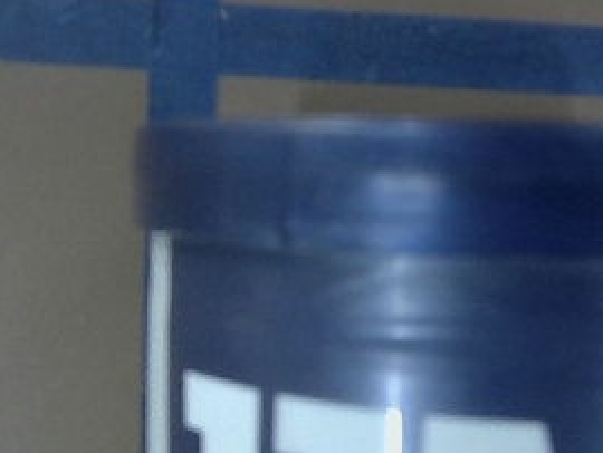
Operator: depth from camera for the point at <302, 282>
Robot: Around 5.0 inches.
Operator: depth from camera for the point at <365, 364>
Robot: Around 4.8 inches.
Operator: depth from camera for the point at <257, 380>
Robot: Around 5.1 inches.
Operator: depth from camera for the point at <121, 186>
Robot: Around 6.1 inches.
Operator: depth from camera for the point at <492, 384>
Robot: Around 4.8 inches.
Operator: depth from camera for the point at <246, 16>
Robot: Around 6.1 inches.
